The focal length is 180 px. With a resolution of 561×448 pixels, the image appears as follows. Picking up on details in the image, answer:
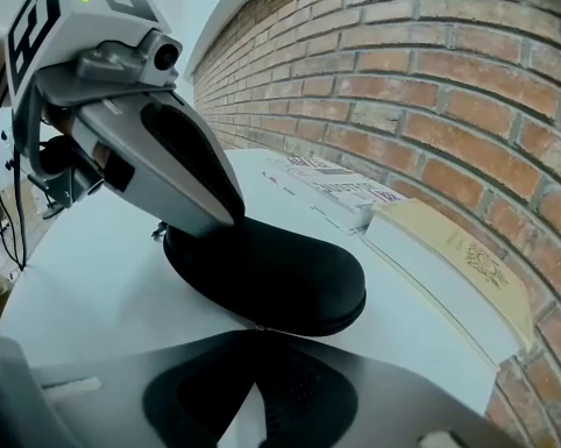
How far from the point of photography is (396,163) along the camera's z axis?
304 mm

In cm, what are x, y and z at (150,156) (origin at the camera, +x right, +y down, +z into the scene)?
(-5.9, -3.3, 6.7)

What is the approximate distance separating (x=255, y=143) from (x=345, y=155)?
0.49 meters

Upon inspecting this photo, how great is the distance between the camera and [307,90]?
1.448 ft

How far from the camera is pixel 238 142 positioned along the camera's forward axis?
3.067 feet

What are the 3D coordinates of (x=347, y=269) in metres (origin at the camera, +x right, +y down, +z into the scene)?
(0.042, 0.027, 0.105)

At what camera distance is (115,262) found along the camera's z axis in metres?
0.13

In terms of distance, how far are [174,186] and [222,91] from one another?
1.30 meters

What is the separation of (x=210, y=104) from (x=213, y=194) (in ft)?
5.57

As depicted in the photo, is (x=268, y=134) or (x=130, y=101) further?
(x=268, y=134)

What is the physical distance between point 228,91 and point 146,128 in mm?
1163

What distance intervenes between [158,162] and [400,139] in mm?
373

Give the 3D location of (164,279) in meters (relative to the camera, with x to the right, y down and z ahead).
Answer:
(-0.103, 0.048, 0.130)

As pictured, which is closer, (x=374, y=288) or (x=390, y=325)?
(x=390, y=325)

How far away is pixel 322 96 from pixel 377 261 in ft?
1.40

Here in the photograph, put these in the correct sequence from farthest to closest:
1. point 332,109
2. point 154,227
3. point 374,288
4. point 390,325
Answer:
point 332,109, point 154,227, point 374,288, point 390,325

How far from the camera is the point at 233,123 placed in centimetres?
94.3

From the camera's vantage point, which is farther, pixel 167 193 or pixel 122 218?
pixel 122 218

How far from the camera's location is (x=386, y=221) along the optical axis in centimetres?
18.9

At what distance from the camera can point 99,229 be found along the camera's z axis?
0.551ft

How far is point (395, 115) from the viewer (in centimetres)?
28.1

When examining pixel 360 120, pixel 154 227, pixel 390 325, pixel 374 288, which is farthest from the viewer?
pixel 360 120

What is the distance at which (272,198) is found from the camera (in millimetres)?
297
